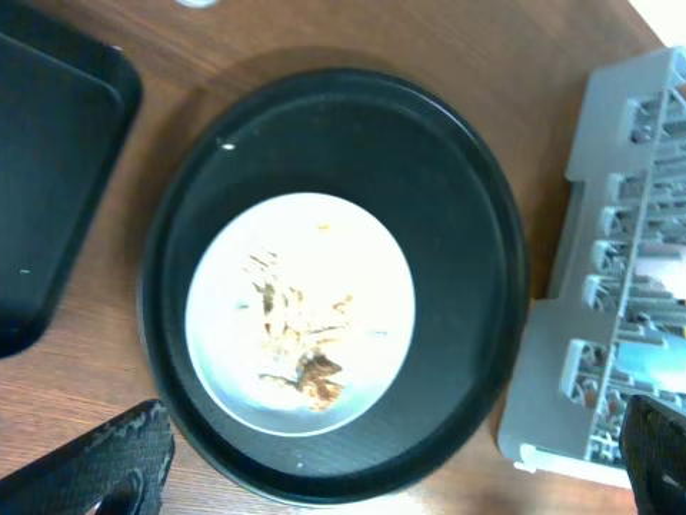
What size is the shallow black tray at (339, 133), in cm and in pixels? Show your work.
Real span ~ 35.7 cm
Edge pixels: (234, 480), (435, 101)
Span in pixels = sqrt((435 - 234)**2 + (480 - 101)**2) = 429 px
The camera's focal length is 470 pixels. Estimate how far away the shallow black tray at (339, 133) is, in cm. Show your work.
Distance = focal length * real span / span in pixels = 470 * 35.7 / 429 = 39.1 cm
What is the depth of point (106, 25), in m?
0.303
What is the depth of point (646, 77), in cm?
52.2
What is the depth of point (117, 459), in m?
0.078
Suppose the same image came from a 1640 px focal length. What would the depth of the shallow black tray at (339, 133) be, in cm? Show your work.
Distance = focal length * real span / span in pixels = 1640 * 35.7 / 429 = 136.5 cm
